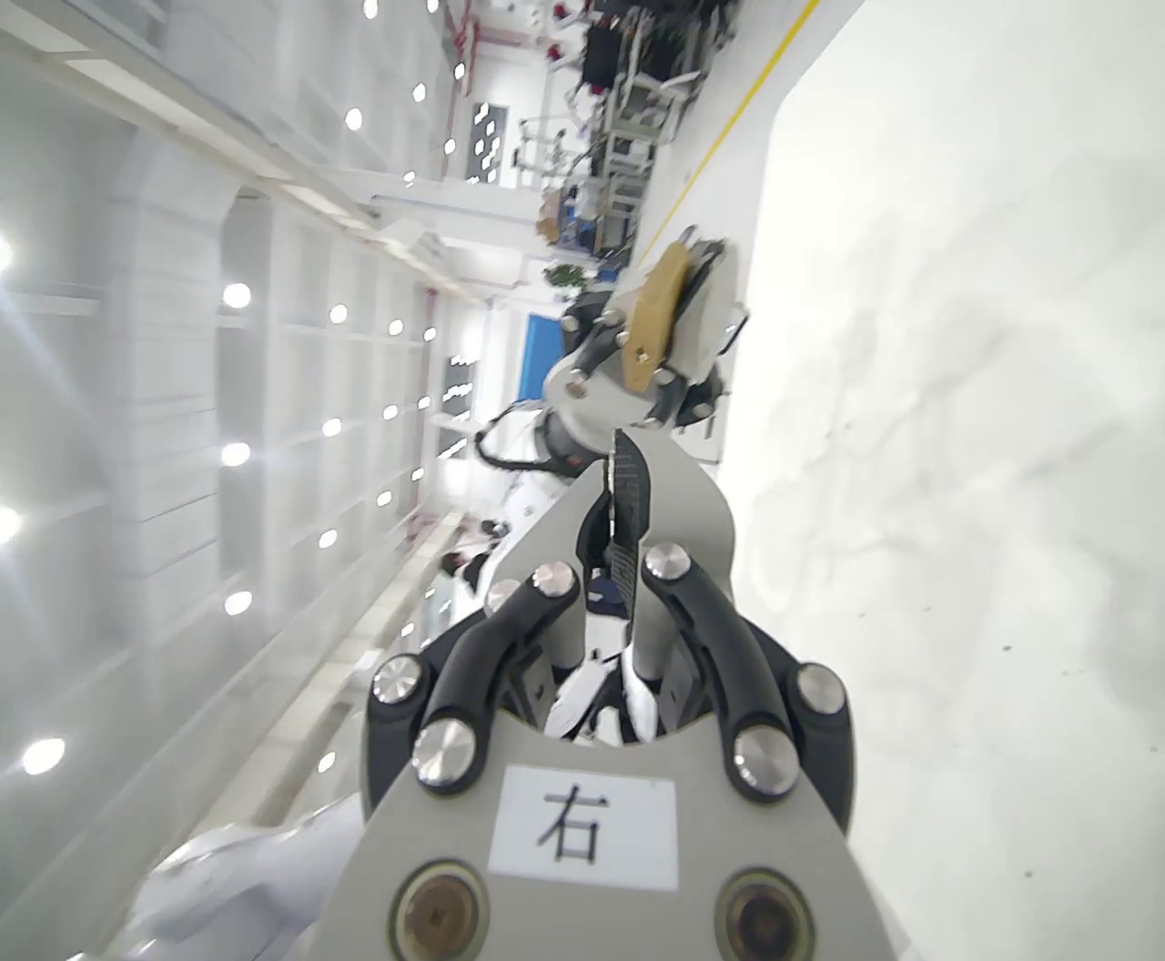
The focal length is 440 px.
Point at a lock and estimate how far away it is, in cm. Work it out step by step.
Location: (657, 308)
Endpoints: (632, 308), (675, 320)
Apparent span = √((675 - 632)² + (320 - 308)²) = 45 px
Physical span ≈ 1.6 cm
Distance = focal length × physical span / apparent span = 440 × 1.6 / 45 = 15.6 cm
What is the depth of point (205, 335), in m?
2.987
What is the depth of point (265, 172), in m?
2.964
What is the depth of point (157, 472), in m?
2.780
